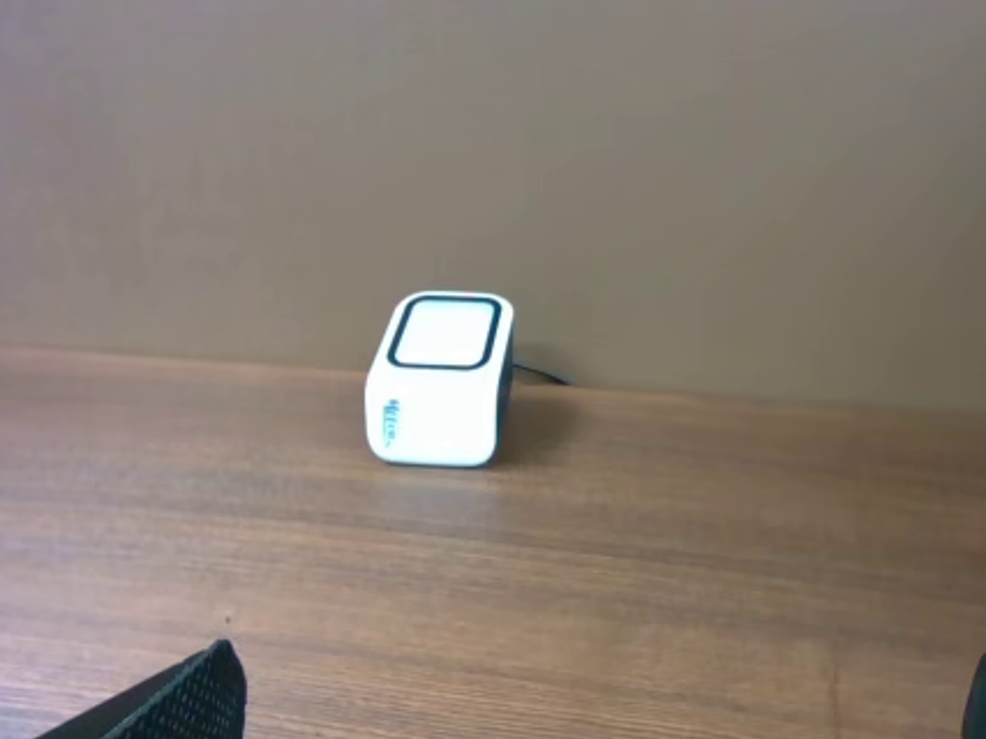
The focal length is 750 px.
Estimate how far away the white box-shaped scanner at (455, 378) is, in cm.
50.0
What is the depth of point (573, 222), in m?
0.590
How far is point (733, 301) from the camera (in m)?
0.603
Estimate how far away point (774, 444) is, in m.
0.559
